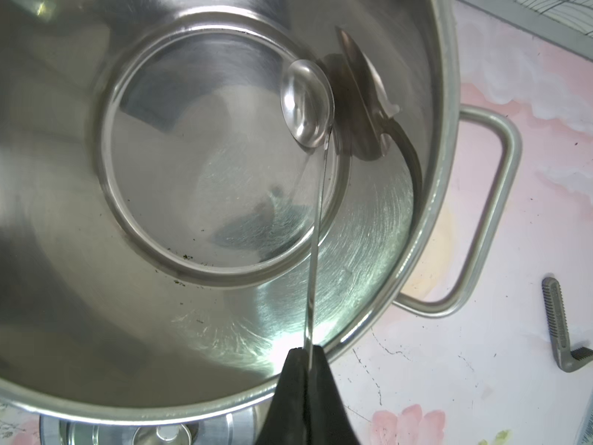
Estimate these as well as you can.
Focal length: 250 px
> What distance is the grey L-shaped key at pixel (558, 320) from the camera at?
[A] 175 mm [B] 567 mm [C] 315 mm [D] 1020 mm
[C]
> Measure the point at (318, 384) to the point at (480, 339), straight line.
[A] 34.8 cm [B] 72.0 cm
[A]
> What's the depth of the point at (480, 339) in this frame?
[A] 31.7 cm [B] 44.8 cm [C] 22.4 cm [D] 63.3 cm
[A]
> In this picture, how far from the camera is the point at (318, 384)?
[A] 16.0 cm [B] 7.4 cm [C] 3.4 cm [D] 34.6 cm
[B]
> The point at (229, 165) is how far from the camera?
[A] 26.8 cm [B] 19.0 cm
[A]
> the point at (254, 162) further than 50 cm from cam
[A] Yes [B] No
[B]
